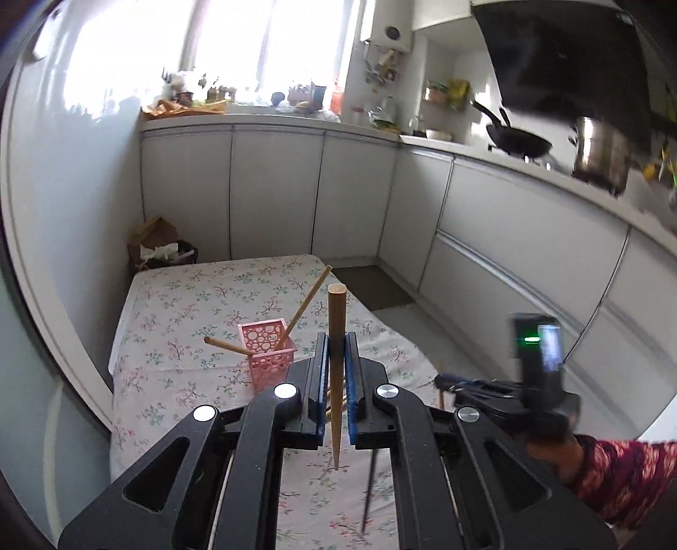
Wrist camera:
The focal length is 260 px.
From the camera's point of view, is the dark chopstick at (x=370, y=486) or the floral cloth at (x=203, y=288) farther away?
The floral cloth
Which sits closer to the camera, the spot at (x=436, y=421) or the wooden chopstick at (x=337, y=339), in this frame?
The spot at (x=436, y=421)
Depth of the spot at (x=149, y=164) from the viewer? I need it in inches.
Approx. 29.9in
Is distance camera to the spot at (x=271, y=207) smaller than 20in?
No
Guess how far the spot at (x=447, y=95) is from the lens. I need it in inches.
Approx. 48.3in
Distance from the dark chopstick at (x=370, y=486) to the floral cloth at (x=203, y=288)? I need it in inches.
Approx. 22.2in
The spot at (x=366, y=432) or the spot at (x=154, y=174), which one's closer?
The spot at (x=366, y=432)
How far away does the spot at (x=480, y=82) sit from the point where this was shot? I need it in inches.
Approx. 42.4in
